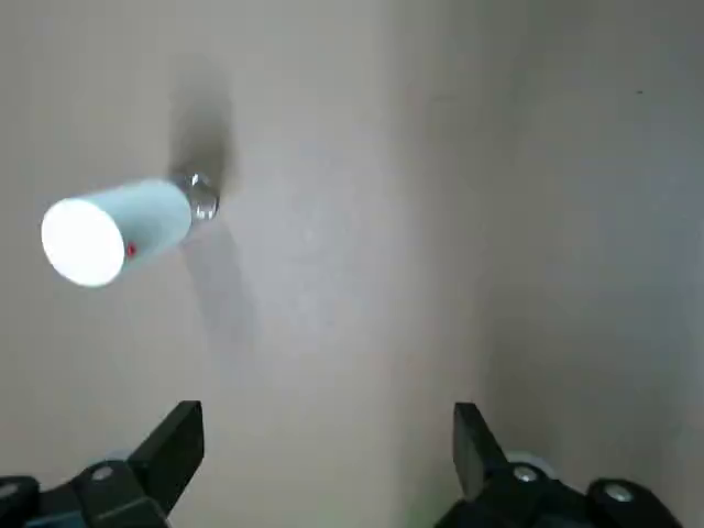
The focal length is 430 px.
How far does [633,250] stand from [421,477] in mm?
376

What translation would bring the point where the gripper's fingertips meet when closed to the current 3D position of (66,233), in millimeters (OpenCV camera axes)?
(-188, -75, 133)

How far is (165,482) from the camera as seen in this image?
0.11m

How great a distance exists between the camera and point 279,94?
1.368 ft

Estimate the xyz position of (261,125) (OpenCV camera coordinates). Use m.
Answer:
(-0.093, -0.145, 0.427)

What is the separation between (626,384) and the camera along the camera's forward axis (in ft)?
1.63

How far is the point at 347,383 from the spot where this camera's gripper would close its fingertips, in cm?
37.3

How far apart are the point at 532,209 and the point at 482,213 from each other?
52mm

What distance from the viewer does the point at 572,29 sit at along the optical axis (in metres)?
0.38

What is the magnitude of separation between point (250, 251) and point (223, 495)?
361mm

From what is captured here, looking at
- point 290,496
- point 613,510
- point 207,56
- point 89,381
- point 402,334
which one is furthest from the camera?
point 290,496

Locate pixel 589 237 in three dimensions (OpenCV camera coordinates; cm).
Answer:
(24.6, -3.5, 44.4)

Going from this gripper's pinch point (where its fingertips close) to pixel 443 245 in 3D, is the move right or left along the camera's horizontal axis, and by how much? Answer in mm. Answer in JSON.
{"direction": "right", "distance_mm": 104}

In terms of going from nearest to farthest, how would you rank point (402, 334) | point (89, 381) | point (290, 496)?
point (402, 334), point (89, 381), point (290, 496)

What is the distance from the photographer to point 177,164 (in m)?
0.44

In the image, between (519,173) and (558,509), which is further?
(519,173)

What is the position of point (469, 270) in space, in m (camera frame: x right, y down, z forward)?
(0.125, 0.000, 0.463)

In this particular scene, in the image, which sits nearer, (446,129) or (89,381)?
(446,129)

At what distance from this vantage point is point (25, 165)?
0.45 metres

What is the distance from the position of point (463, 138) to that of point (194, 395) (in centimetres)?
44.0

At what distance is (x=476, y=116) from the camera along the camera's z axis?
0.41m

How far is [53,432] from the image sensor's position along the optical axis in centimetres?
57.0

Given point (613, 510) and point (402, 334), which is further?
point (402, 334)

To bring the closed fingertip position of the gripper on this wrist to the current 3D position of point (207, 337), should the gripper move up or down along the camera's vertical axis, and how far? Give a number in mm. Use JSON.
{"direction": "down", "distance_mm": 30}

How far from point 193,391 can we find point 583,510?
520 mm

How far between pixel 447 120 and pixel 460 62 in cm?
5.3

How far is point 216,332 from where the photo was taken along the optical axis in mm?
507
